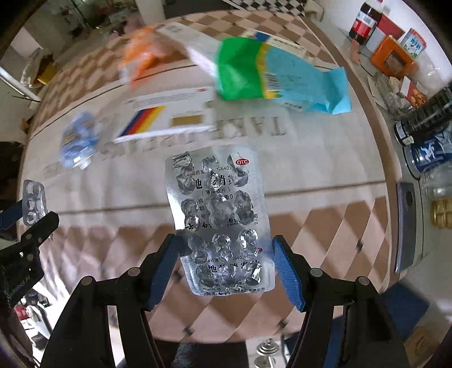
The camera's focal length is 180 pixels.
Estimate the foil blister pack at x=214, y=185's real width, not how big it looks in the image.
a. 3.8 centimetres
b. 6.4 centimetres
b
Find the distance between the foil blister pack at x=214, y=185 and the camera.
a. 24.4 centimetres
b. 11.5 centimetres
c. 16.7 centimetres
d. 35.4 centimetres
b
